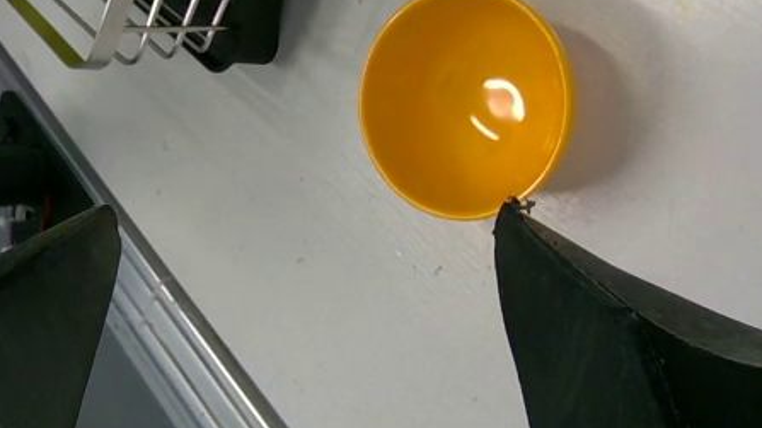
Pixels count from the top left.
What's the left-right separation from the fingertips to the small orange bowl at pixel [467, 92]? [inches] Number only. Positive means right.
3.1
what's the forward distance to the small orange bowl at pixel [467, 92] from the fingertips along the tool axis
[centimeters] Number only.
16.5
